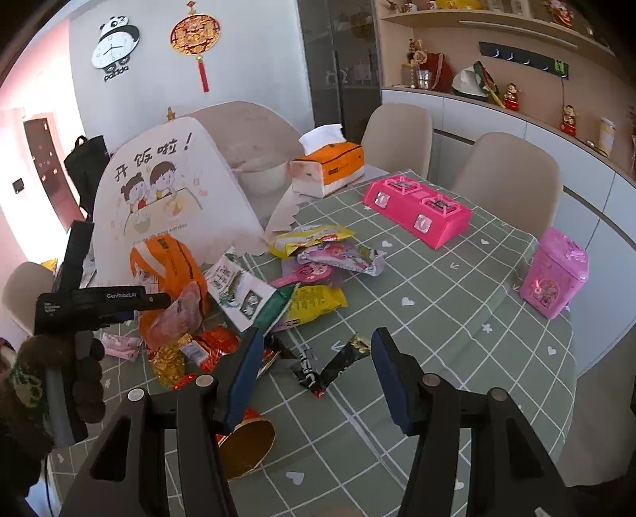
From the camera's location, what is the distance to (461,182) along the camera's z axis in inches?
28.66

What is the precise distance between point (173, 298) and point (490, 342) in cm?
35.6

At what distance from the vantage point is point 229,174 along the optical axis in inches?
14.10

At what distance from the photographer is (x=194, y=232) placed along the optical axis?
0.366 m

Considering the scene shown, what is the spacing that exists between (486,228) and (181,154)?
553 mm

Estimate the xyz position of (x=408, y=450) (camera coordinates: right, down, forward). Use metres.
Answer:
(0.079, 0.155, 0.157)

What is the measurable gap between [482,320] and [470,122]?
1.001m

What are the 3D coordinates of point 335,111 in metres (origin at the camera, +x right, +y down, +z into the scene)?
(0.142, -1.181, 1.541)

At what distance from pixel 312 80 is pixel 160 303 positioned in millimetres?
2052

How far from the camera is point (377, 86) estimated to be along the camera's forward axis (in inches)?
43.88

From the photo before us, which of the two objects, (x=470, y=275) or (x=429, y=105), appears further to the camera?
(x=429, y=105)

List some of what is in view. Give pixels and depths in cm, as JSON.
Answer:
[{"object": "black wrapper", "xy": [330, 366], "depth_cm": 19.7}]

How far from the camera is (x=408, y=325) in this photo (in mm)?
250

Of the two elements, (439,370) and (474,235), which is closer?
(439,370)

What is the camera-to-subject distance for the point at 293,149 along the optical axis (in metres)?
0.527

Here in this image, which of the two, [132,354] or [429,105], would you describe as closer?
[132,354]

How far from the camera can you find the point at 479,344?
21.7cm

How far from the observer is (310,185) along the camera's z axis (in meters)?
0.468
